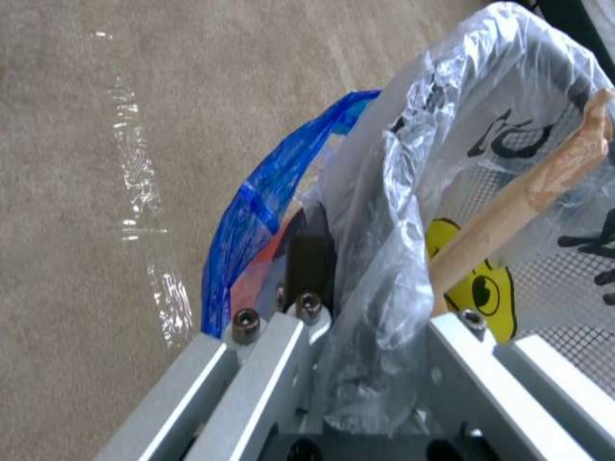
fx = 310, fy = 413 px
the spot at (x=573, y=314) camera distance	21.2 cm
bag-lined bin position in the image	(x=268, y=204)
